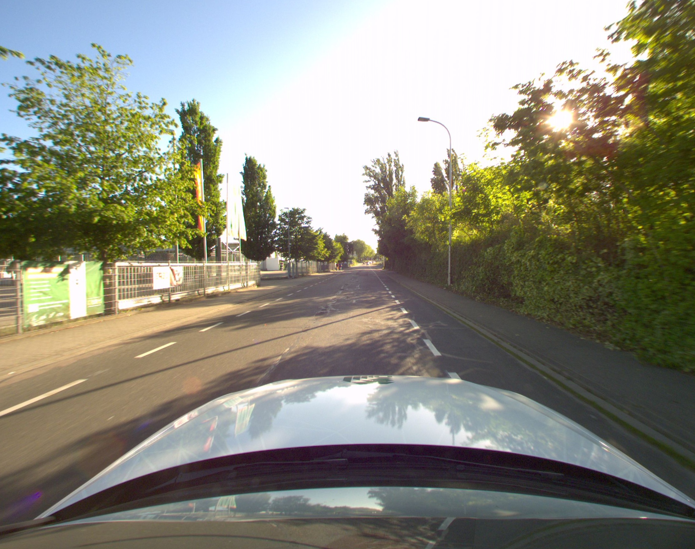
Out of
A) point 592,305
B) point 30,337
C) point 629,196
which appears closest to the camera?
point 629,196

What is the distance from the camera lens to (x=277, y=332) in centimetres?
684

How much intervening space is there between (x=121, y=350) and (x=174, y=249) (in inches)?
344

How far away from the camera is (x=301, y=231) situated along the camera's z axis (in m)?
34.6

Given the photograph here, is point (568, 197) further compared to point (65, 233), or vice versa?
point (65, 233)

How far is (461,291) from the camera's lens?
13339mm

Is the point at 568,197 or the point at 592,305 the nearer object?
the point at 592,305

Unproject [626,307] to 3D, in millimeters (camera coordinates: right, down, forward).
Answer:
(4656, 546, 4772)

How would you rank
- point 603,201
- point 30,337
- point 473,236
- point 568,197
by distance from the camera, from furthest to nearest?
point 473,236, point 30,337, point 568,197, point 603,201

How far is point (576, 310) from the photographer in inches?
242

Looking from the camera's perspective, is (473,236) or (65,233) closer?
(65,233)

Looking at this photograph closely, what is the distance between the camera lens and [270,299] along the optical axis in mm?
13735

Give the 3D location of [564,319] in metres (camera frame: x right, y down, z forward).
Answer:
(4.67, 0.96, 6.23)

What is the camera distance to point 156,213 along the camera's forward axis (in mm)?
9611

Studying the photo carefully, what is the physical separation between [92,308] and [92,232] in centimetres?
224

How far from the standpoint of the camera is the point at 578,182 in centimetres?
505

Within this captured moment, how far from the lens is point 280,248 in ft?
119

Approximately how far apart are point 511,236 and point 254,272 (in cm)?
1735

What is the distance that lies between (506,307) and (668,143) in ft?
19.8

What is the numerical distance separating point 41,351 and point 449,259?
14.8 meters

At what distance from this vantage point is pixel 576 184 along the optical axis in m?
5.18

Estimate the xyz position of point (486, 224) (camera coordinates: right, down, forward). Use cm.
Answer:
(566, -201, 1174)

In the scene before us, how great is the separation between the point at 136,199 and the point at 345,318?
318 inches
